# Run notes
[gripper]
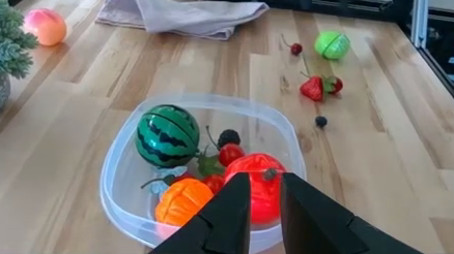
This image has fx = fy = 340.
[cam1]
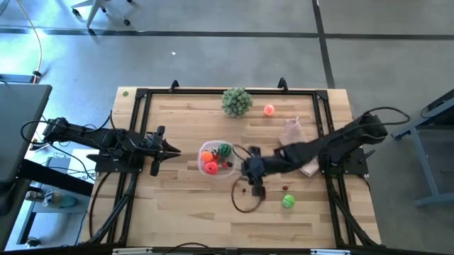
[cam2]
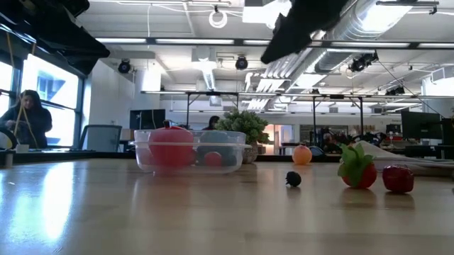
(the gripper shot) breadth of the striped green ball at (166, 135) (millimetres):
59
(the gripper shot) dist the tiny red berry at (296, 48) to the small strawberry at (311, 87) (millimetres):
128
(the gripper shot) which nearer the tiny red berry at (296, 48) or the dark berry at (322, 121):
dark berry
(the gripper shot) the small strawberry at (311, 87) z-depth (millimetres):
466
